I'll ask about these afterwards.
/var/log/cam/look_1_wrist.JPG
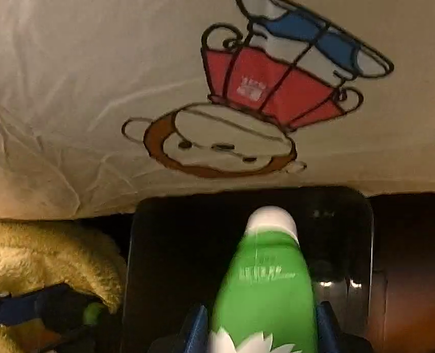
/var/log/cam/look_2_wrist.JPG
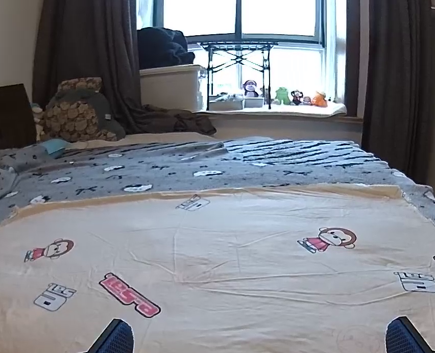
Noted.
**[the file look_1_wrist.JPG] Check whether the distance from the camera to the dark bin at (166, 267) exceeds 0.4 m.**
nope

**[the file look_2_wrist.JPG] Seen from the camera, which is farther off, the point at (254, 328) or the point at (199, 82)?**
point at (199, 82)

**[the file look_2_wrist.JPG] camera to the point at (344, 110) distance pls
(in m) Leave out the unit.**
1.825

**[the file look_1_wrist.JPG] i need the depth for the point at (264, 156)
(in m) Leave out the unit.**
0.148

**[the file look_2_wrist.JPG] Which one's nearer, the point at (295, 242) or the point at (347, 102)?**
point at (295, 242)

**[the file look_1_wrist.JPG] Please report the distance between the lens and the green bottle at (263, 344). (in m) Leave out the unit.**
0.090

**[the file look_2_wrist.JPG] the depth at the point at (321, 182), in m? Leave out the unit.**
0.860

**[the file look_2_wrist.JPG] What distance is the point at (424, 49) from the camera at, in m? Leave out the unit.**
1.512

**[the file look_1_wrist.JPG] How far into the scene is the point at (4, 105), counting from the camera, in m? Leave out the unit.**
0.115

